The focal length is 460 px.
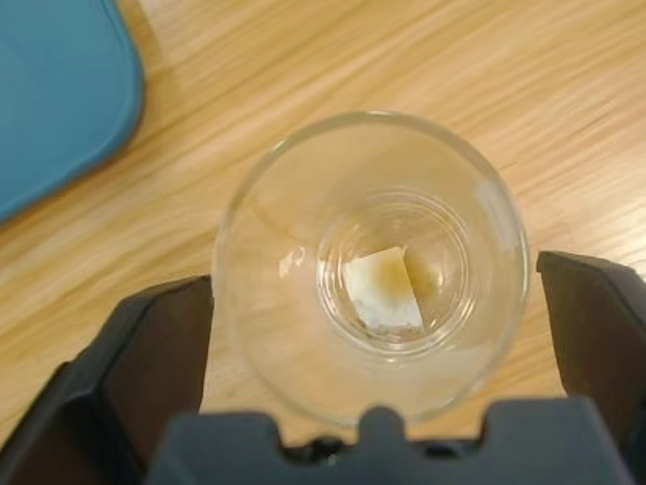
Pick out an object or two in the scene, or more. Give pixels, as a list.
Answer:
- clear glass (369, 266)

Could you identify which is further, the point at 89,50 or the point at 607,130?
the point at 89,50

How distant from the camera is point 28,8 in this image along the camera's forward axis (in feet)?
0.746

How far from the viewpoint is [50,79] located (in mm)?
223

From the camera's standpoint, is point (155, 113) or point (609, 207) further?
point (155, 113)

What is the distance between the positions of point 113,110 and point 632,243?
0.215 meters

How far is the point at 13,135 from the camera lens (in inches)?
8.95

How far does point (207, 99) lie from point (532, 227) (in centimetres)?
14.1

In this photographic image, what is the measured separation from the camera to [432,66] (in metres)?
0.184

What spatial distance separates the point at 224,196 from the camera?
0.203 meters

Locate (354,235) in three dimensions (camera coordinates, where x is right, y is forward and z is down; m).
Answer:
(0.012, 0.183, -0.003)

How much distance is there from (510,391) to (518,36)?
134 millimetres

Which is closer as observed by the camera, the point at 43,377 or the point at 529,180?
the point at 529,180

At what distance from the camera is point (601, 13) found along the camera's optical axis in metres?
0.169

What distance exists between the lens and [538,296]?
169 millimetres

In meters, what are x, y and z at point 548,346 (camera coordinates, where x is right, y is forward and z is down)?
(0.086, 0.167, 0.039)

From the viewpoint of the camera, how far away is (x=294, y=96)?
0.197 m

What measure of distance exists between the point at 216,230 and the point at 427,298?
0.091m
